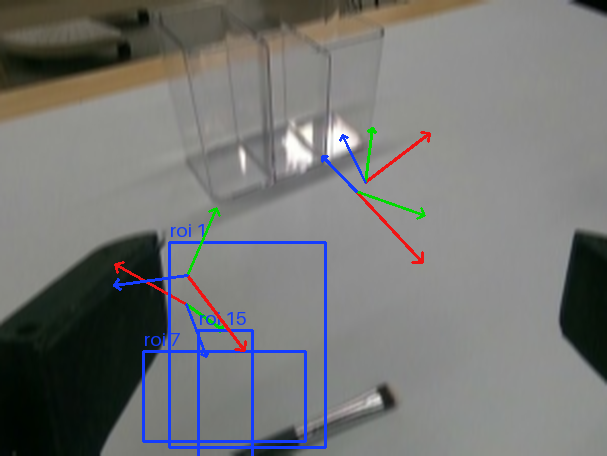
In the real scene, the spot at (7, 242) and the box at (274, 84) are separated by 18.3 centimeters, point to point.
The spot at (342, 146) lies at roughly 31.8 centimeters from the camera.
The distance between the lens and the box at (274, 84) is 25.3 centimeters.
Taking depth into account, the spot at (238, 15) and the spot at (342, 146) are 10.9 centimeters apart.
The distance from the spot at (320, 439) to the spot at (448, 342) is 7.9 centimeters.
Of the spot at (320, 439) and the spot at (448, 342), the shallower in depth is the spot at (320, 439).
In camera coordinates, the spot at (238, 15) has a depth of 27.4 centimeters.
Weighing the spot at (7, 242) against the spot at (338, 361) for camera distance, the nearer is the spot at (338, 361).
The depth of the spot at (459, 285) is 24.3 centimeters.
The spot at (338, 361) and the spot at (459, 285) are 8.3 centimeters apart.
